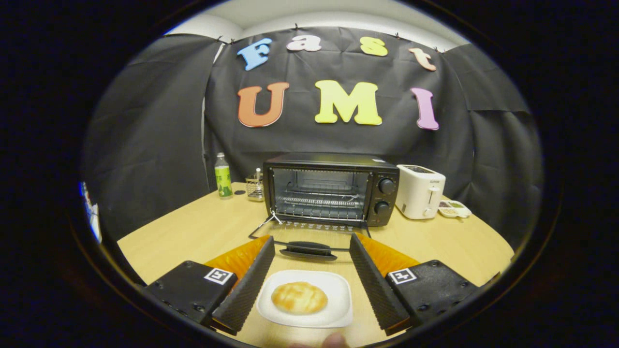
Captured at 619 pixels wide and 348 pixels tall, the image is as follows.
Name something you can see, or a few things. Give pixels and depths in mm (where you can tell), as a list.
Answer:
- small wire basket (254, 185)
- bench (184, 232)
- white plate (338, 310)
- green bottle (223, 177): 522 mm
- white toaster (419, 191): 376 mm

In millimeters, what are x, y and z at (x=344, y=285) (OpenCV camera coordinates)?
(52, 213, 194)

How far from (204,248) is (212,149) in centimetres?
75.5

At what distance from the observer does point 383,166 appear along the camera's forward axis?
1.090 ft

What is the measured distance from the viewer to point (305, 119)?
0.74m

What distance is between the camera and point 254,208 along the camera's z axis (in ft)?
1.60

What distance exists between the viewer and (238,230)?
1.166 ft

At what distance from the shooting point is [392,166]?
343 mm

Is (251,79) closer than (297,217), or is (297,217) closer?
(297,217)

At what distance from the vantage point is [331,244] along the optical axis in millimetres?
320

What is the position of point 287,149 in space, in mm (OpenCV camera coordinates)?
(-133, -153, 766)

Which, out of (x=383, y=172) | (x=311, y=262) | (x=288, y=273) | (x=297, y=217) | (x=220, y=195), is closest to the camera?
(x=288, y=273)

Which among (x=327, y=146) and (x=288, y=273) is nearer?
(x=288, y=273)

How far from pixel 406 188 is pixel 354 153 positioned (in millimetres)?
370

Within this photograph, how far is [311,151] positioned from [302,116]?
8.42 inches

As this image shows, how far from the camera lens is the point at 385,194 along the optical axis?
0.34 m

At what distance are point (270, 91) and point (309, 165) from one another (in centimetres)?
67.3

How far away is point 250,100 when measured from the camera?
0.73 m
